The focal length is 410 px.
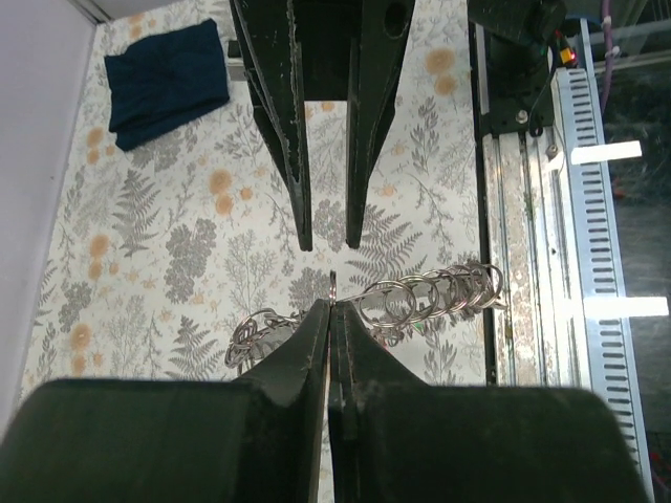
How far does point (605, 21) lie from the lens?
1.566 ft

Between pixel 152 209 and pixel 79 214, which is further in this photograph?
pixel 79 214

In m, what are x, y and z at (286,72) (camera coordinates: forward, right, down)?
(0.135, -0.017, -0.061)

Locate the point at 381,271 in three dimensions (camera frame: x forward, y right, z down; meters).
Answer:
(0.502, 0.053, 0.018)

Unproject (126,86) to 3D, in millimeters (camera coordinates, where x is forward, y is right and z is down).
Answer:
(685, -360, -290)

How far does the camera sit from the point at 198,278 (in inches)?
22.98

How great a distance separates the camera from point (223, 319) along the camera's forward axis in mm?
555

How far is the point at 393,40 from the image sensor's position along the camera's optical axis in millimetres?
132

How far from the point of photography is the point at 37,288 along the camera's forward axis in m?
0.68

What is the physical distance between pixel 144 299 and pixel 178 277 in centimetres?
6.6

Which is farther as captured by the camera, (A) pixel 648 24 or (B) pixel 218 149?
(B) pixel 218 149

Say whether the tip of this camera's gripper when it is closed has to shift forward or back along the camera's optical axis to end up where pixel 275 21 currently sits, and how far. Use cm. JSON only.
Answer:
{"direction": "back", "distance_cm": 2.1}

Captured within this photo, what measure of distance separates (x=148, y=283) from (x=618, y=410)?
2.000 ft

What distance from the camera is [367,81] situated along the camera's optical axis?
137 mm

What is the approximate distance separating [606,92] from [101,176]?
76.0 centimetres

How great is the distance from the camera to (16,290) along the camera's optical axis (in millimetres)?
669

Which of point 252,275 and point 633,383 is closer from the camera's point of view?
point 633,383

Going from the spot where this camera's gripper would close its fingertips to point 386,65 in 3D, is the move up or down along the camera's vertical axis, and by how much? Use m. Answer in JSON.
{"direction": "up", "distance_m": 0.083}

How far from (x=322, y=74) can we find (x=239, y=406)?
173 mm

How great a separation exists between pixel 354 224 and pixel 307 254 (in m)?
0.39

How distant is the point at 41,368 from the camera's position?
638mm

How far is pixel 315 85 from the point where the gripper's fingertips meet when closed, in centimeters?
10.4

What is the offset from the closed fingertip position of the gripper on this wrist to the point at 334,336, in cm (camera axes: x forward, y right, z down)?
(-4.4, 0.3, 0.2)

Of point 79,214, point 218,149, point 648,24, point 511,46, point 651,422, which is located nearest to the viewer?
point 651,422

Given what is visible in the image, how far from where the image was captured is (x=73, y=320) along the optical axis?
0.64m

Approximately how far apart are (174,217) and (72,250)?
20.8 cm

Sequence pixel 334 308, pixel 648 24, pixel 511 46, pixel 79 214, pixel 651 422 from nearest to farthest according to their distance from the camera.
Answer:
pixel 334 308, pixel 651 422, pixel 511 46, pixel 648 24, pixel 79 214
